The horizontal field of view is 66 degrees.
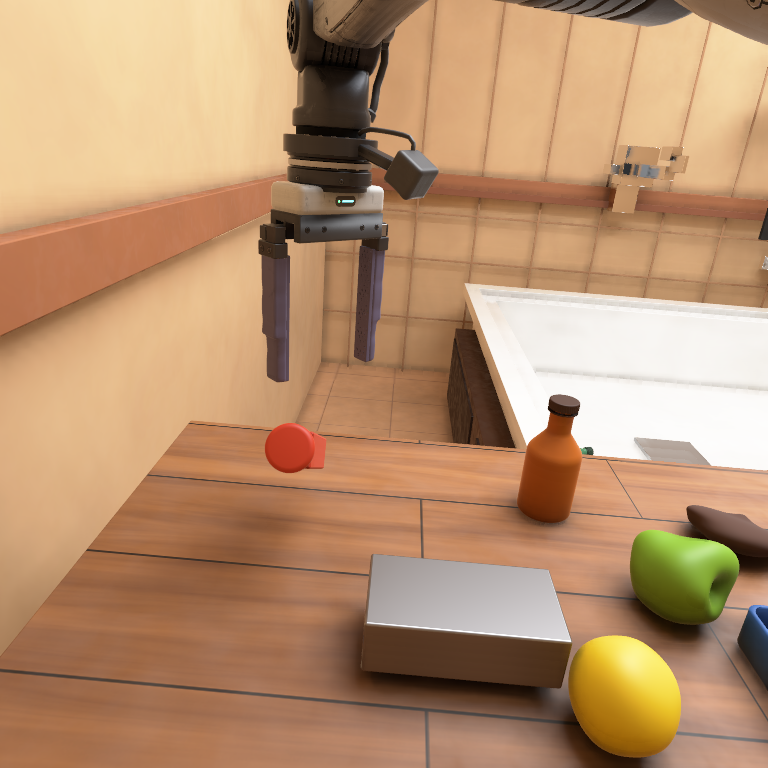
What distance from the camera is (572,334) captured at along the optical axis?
269.5 centimetres

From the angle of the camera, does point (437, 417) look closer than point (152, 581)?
No

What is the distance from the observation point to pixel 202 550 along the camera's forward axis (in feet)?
1.631

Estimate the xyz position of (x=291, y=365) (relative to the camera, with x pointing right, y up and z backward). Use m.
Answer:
(-0.355, 0.071, -2.279)

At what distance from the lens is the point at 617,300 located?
2.709m

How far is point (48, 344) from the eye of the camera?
66.9 centimetres

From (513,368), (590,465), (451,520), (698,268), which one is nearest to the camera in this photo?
(451,520)

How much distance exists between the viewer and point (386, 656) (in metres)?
0.377

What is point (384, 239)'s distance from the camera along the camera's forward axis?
491 millimetres

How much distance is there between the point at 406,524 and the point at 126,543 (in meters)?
0.243

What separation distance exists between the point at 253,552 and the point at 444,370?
2723 mm

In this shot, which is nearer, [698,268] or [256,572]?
[256,572]

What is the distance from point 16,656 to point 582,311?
2.581 meters

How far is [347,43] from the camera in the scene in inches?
14.24

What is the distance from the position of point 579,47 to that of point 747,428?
176.3 centimetres

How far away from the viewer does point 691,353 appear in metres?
2.703

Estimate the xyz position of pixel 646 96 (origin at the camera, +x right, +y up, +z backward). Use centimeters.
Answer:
(117.4, 128.6, -265.5)

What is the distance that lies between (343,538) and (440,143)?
2584 millimetres

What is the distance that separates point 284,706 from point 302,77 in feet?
1.357

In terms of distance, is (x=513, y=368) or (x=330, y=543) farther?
(x=513, y=368)

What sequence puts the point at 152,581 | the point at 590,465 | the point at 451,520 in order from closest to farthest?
the point at 152,581
the point at 451,520
the point at 590,465

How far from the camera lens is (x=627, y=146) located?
2.518 meters

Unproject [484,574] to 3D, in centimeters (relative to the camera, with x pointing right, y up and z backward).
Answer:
(7.1, -13.5, -41.9)
